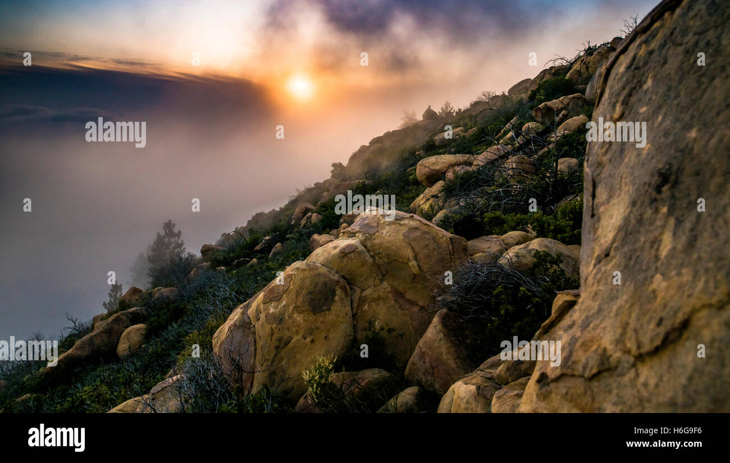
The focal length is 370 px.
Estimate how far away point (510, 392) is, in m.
2.807
